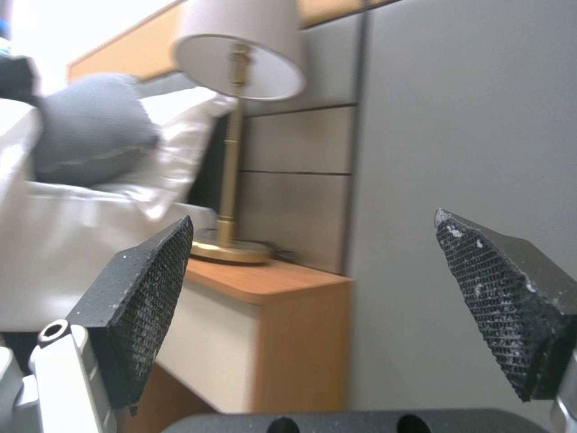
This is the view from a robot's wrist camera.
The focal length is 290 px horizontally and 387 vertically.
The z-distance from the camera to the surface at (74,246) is 0.55 m.
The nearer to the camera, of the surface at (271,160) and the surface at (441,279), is the surface at (441,279).
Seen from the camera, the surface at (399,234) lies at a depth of 0.61 m.
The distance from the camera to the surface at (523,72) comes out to 0.51 m.
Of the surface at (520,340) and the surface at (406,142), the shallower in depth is the surface at (520,340).
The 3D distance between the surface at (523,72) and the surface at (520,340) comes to 0.59 m.
